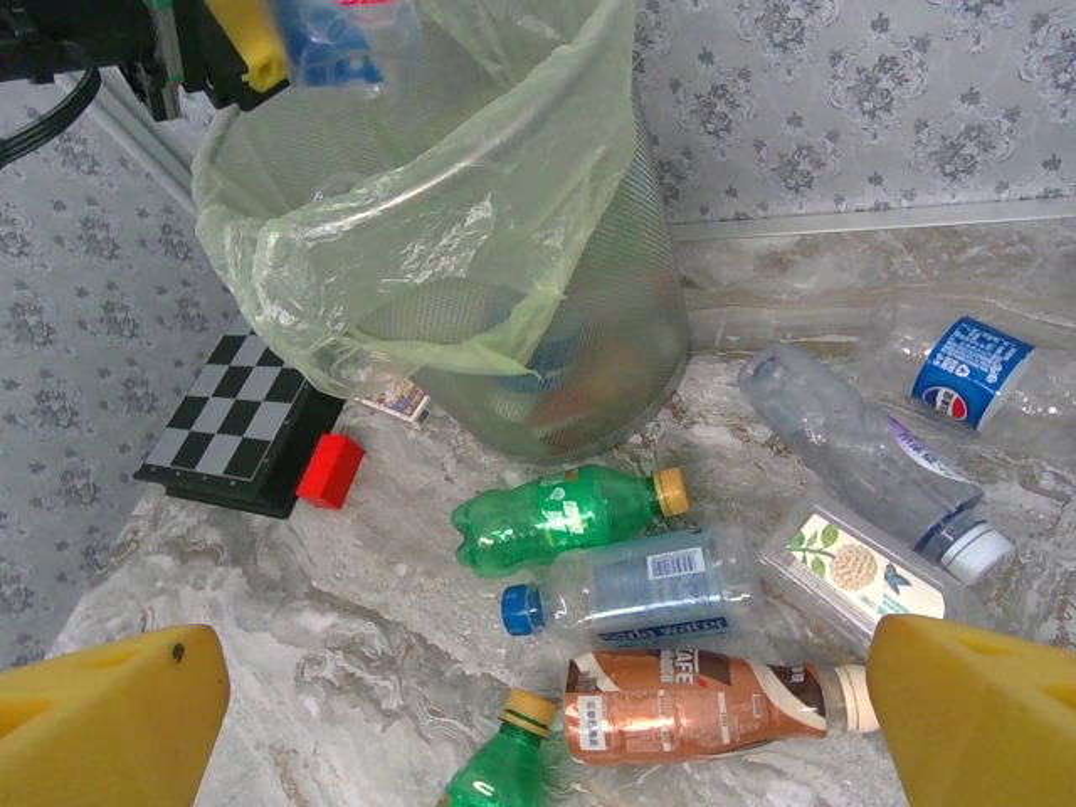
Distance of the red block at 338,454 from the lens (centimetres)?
57.3 cm
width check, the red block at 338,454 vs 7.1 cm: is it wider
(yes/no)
no
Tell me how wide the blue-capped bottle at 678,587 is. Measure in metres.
0.060 m
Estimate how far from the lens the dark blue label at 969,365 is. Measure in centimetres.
38.0 cm
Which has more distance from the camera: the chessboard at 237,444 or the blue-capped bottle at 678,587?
the chessboard
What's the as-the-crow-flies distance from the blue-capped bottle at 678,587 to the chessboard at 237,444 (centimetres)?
43.7 cm
